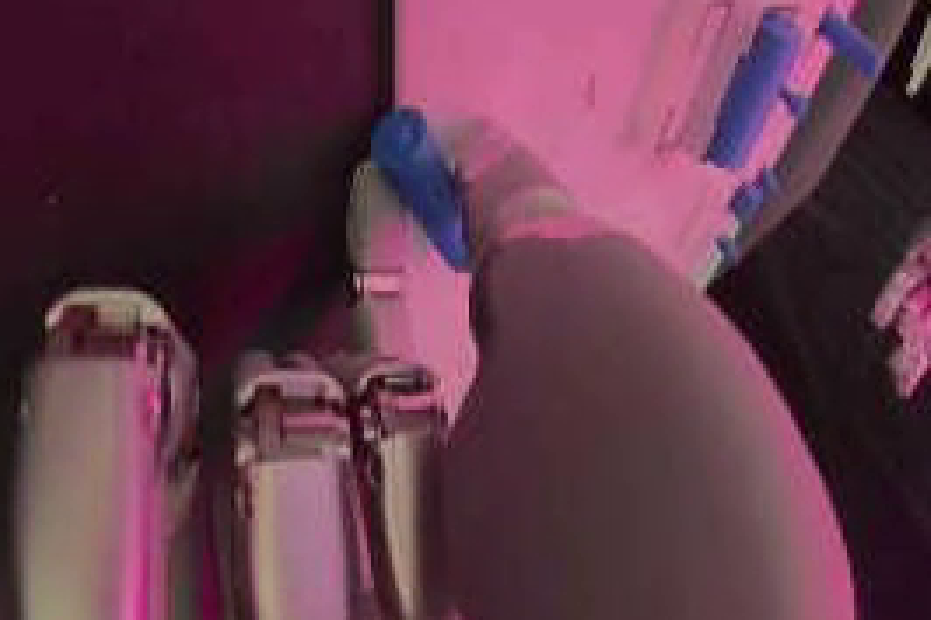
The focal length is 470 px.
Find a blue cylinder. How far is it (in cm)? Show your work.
Location: (761, 78)
Edges: (718, 161), (790, 17)
Apparent span = √((790 − 718)² + (161 − 17)²) = 161 px
Physical span ≈ 6.2 cm
Depth = focal length × physical span / apparent span = 470 × 6.2 / 161 = 18.1 cm
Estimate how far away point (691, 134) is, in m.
0.190
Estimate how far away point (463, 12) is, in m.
0.105
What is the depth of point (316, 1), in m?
0.086
